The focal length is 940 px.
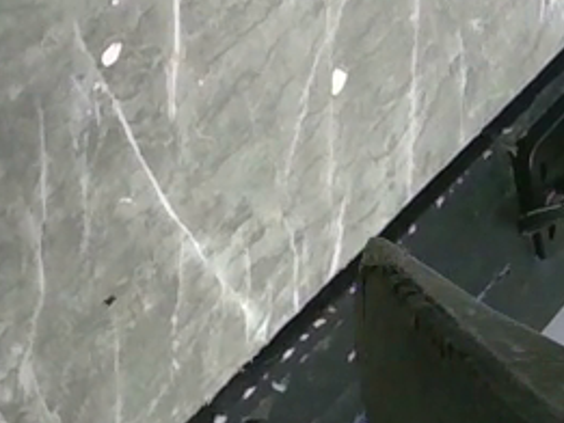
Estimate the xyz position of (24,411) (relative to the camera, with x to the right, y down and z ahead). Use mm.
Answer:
(-78, 60, 280)

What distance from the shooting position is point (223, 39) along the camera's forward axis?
304 mm

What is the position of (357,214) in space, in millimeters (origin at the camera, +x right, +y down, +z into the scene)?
(29, 1, 380)

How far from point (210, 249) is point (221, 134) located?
0.040 metres

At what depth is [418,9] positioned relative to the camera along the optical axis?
0.378 metres

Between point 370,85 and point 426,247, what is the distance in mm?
87

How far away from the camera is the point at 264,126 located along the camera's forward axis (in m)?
0.328

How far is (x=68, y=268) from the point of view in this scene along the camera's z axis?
0.279m

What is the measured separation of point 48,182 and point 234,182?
77 millimetres

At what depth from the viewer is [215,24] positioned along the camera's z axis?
0.300 m

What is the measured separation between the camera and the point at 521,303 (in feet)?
1.605

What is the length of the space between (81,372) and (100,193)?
58mm

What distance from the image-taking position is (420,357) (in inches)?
4.52

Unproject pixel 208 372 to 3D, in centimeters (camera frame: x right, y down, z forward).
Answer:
(-2.7, 5.7, 33.6)

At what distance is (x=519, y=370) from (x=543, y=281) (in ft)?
1.386

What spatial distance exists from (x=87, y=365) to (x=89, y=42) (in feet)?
0.336

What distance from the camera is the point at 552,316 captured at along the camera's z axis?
20.38 inches

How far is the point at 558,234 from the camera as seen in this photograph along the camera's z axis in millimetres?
494
